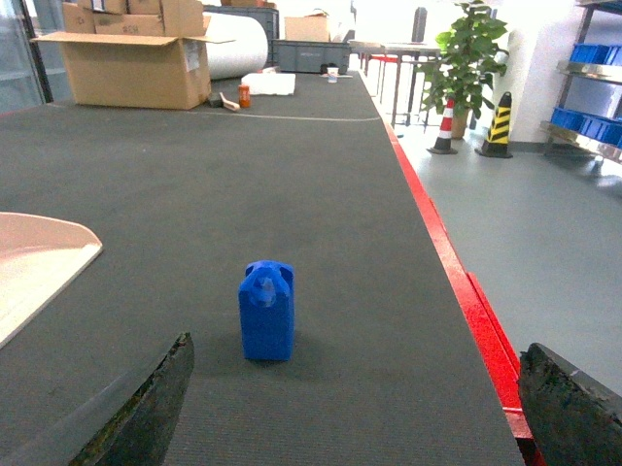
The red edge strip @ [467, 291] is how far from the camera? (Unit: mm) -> 481mm
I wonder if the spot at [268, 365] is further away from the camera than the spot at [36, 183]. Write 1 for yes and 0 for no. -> 0
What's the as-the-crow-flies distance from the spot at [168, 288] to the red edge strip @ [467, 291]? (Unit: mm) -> 366mm
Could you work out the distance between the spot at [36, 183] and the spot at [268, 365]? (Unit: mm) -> 698mm
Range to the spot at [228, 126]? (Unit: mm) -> 1236mm
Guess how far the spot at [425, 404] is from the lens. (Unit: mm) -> 329mm
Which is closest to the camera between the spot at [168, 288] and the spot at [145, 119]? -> the spot at [168, 288]
